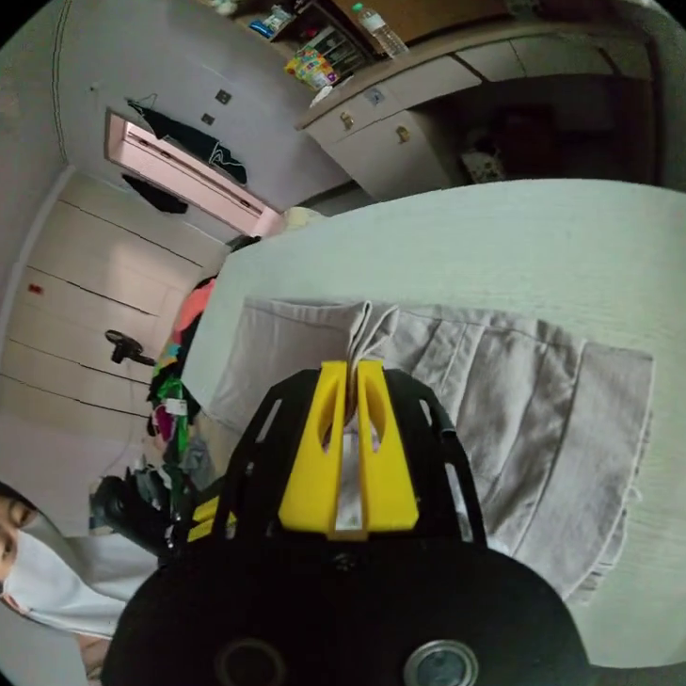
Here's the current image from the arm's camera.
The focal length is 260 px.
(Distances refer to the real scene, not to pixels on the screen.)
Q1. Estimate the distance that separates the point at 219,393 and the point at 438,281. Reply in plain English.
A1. The point at 438,281 lies at a distance from the point at 219,393 of about 0.524 m.

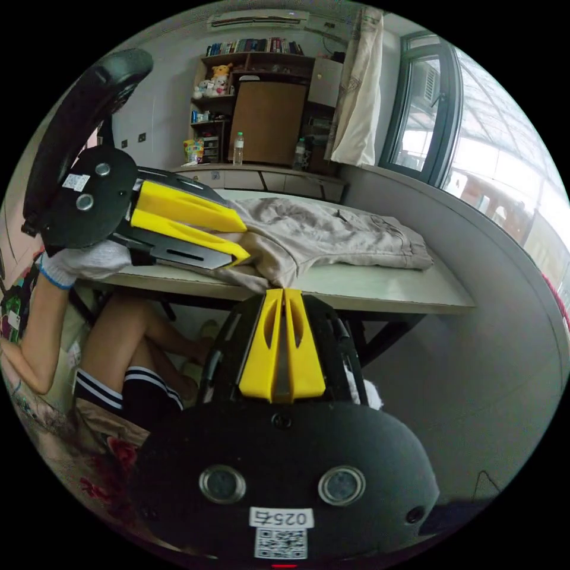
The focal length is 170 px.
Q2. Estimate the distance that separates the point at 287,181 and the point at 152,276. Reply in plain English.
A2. The point at 152,276 lies at a distance from the point at 287,181 of about 1.324 m.

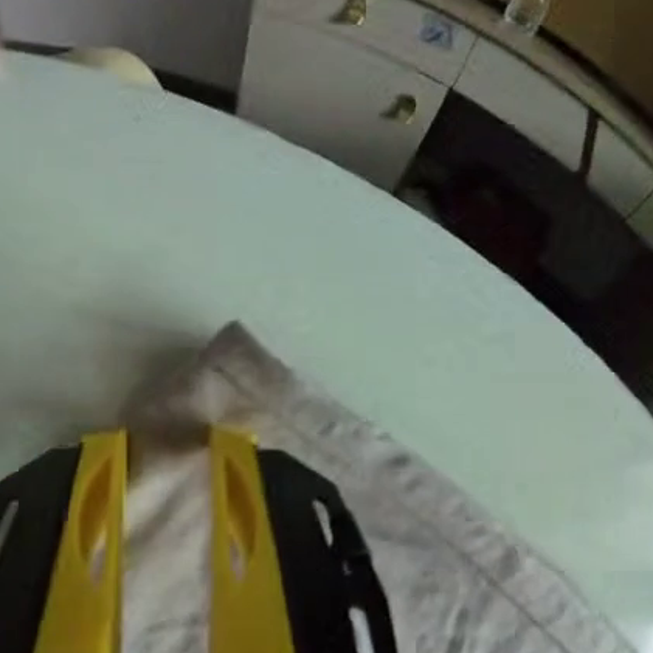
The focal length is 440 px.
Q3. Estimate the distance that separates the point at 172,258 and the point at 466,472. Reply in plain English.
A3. The point at 466,472 lies at a distance from the point at 172,258 of about 0.214 m.

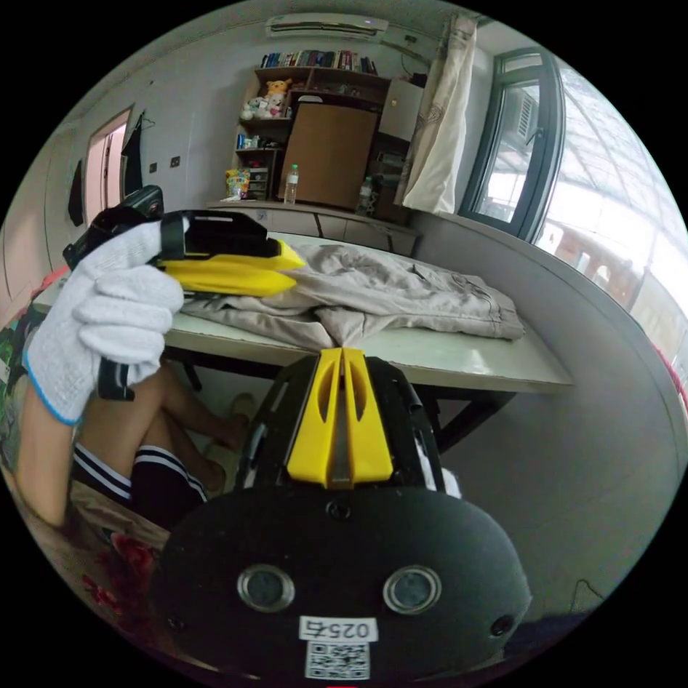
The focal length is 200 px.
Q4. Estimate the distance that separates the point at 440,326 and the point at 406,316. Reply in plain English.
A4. The point at 406,316 lies at a distance from the point at 440,326 of about 0.067 m.

